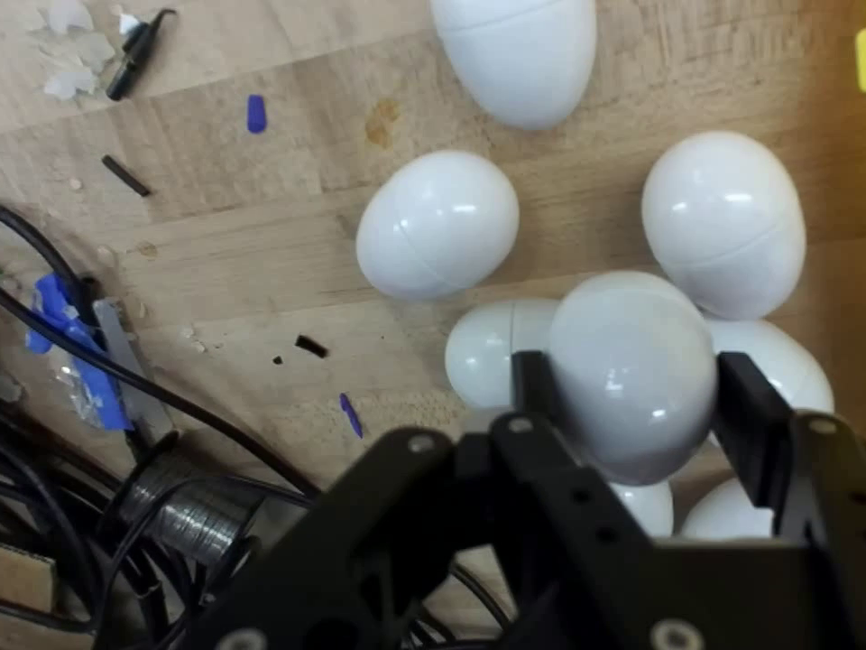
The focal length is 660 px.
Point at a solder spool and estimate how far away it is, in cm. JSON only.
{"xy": [202, 524], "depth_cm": 30.8}
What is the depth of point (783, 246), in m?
0.192
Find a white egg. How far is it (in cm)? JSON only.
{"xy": [519, 41], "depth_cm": 17.5}
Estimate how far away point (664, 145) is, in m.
0.221
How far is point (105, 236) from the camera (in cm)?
28.1
